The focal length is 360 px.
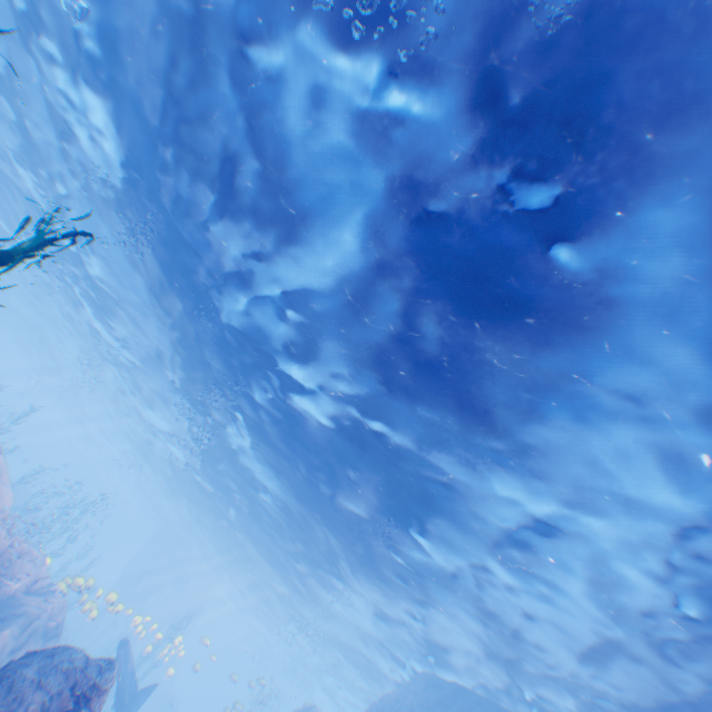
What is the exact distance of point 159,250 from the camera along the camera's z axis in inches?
559

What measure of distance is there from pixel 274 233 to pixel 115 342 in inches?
753

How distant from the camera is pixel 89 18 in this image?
10.1 m

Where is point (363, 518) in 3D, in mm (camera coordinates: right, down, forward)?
(307, 6924, 15125)

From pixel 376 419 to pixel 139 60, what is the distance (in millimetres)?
12230

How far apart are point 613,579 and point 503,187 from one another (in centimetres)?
976

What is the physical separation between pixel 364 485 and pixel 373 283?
8.41 metres

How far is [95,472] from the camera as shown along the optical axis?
73.9 meters

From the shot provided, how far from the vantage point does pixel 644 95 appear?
15.5ft

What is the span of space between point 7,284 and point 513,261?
46.1 metres

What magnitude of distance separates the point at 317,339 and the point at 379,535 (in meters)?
9.20

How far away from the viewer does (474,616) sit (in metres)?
13.7

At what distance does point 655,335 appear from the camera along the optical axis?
19.5 feet

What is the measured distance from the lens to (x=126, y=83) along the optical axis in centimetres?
1058

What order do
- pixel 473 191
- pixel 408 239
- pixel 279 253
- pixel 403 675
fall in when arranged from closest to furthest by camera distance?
1. pixel 473 191
2. pixel 408 239
3. pixel 279 253
4. pixel 403 675

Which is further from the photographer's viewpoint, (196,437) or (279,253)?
(196,437)

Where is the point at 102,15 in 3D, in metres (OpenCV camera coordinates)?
(-6.95, -9.36, 9.77)

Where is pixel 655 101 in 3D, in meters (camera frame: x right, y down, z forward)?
(3.96, -3.36, 4.70)

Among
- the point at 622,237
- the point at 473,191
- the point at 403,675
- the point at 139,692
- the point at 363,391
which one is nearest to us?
the point at 622,237

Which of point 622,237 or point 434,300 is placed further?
point 434,300

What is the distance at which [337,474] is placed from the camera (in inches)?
573

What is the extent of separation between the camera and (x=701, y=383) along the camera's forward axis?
590 cm
